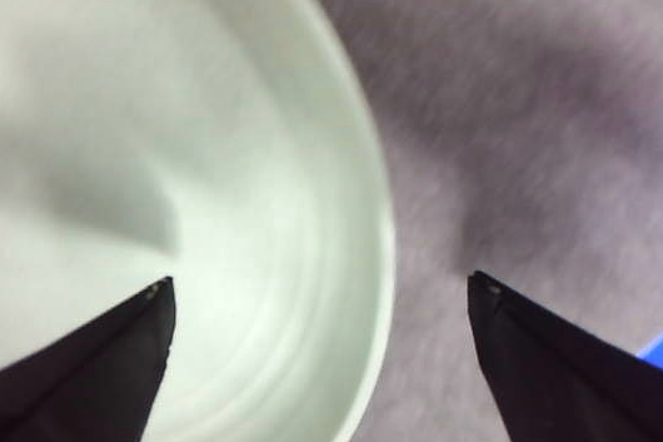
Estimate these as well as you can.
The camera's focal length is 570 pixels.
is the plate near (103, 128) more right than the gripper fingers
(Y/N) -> N.
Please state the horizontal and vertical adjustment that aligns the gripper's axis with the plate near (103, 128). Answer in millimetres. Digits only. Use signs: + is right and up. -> [-57, 32]
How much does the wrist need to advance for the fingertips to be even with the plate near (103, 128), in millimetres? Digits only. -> 28
